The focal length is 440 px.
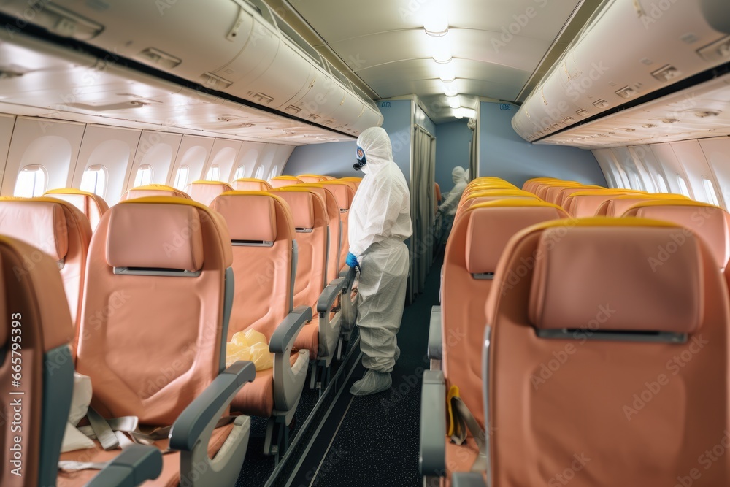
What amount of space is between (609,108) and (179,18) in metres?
3.47

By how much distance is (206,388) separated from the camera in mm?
1815

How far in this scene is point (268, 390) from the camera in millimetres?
2424

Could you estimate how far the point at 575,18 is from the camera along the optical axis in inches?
161

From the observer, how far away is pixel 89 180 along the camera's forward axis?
538cm

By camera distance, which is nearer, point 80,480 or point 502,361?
point 502,361

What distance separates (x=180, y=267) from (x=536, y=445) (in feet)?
5.32

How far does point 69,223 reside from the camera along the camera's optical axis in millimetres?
2398

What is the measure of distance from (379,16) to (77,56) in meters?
2.95

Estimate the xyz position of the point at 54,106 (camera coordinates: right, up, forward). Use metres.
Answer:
(-2.28, 1.01, 3.25)

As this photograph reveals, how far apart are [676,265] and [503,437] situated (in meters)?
0.73

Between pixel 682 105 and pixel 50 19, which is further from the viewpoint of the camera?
pixel 682 105

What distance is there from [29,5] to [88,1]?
0.19 metres

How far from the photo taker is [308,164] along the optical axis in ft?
32.4

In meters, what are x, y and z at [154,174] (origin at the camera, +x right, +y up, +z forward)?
(-2.98, 0.98, 6.28)

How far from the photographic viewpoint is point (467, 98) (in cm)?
984

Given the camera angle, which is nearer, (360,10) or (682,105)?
(682,105)

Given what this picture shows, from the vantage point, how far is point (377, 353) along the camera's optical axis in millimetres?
3844

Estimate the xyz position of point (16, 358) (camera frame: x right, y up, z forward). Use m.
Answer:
(-0.93, -0.31, 1.18)

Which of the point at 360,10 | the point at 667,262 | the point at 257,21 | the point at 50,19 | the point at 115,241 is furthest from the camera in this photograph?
the point at 360,10

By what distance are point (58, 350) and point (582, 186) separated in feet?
19.7

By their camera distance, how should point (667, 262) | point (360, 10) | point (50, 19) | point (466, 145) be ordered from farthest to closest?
point (466, 145) > point (360, 10) > point (50, 19) > point (667, 262)

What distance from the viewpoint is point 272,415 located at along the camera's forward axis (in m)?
2.51
